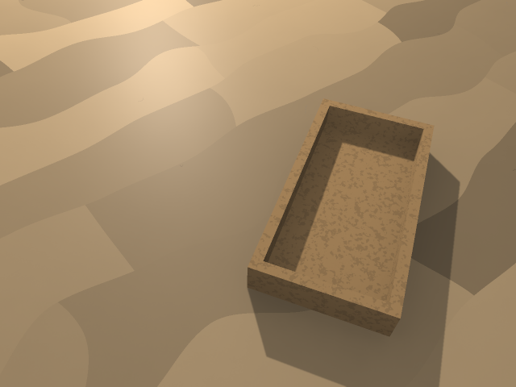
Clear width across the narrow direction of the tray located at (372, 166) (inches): 2.4
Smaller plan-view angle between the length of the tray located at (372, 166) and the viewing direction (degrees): 18
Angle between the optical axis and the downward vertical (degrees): 41
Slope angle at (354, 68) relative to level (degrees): 0
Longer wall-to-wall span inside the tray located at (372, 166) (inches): 5.0
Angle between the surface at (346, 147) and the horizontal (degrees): 0
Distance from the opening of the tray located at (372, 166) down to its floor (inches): 0.5
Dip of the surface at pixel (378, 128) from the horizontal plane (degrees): 90
